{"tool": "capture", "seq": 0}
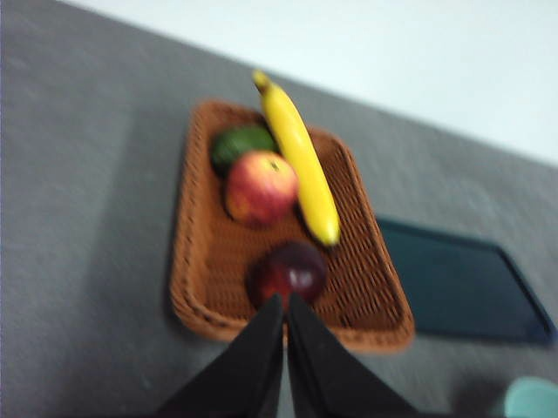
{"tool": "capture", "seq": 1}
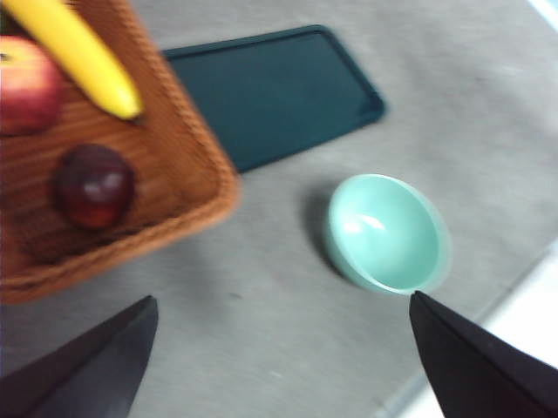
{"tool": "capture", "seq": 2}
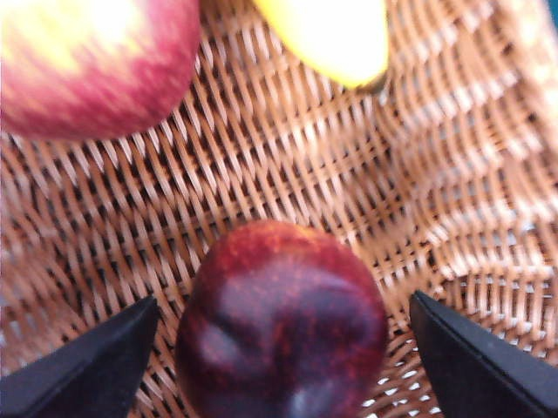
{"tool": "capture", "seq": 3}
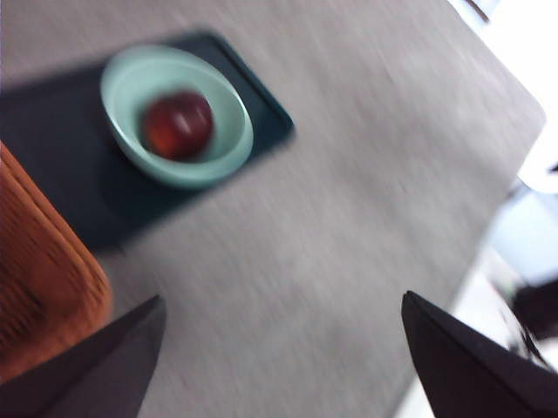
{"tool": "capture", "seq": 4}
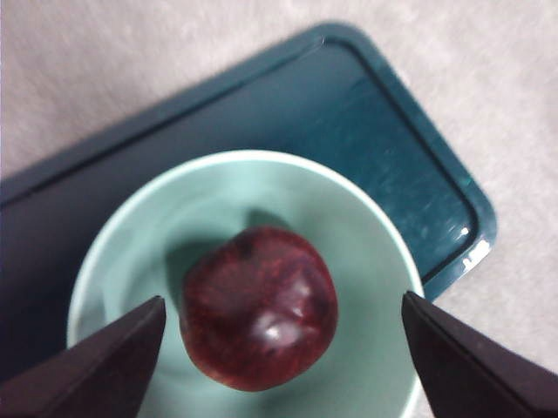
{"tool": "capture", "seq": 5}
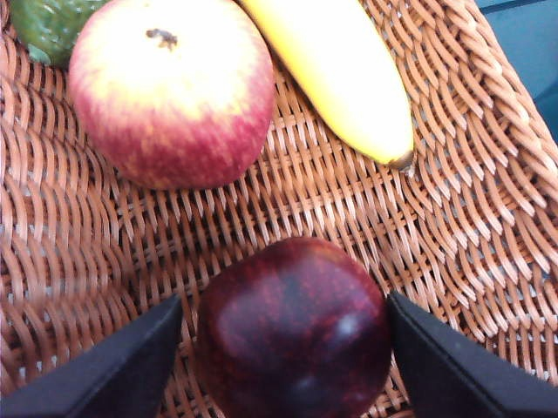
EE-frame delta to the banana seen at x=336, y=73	Right: 19 millimetres / up: 66 millimetres / forward: 64 millimetres
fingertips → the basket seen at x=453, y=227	87 millimetres
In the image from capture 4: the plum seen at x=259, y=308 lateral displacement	Left: 10 millimetres
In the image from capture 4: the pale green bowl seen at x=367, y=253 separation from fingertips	54 millimetres
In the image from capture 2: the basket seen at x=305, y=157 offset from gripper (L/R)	Right: 7 millimetres
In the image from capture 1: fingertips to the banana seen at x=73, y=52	Left: 181 millimetres / up: 78 millimetres / forward: 258 millimetres
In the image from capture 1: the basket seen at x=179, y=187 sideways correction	Left: 99 millimetres
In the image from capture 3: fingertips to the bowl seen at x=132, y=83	Left: 136 millimetres / up: 53 millimetres / forward: 263 millimetres
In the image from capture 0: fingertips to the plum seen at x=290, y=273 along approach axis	167 millimetres
